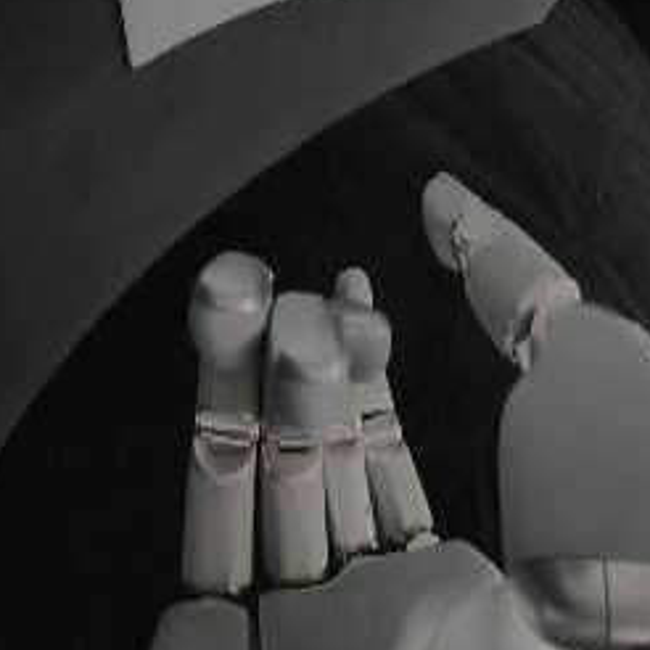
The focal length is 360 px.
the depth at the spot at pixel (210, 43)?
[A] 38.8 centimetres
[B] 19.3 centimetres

B

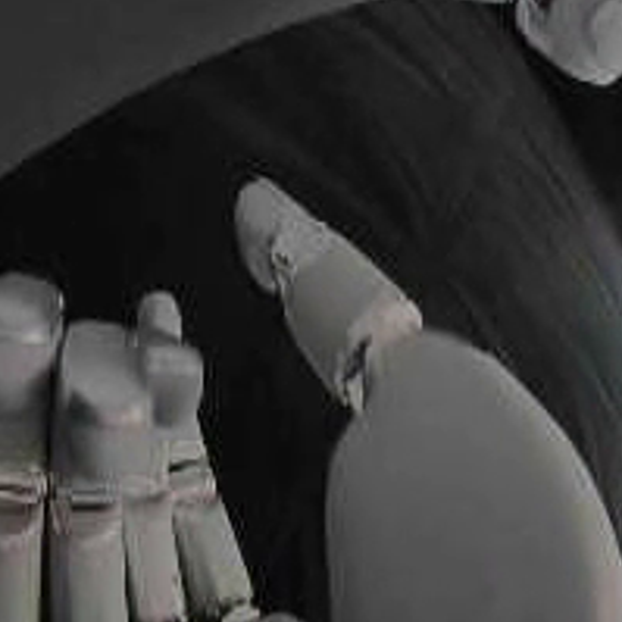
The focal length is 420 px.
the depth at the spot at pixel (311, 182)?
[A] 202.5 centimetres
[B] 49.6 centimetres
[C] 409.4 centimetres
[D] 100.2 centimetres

D

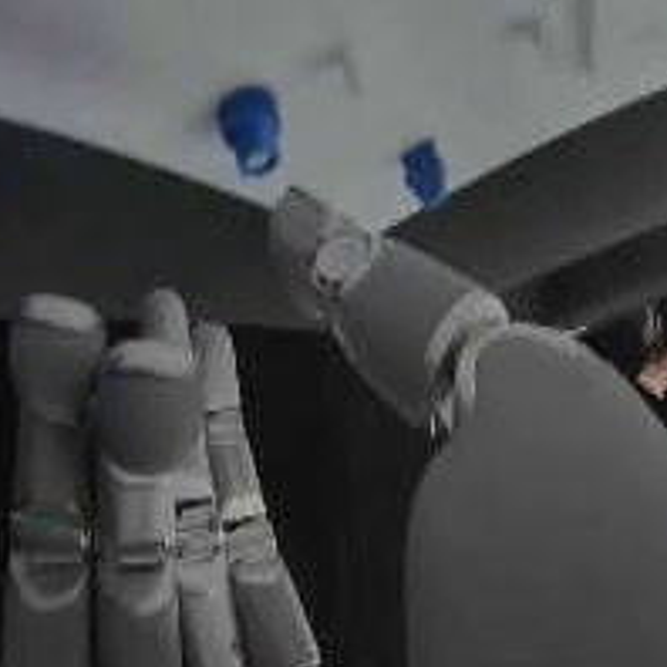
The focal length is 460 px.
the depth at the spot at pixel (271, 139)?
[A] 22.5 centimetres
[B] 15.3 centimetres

B

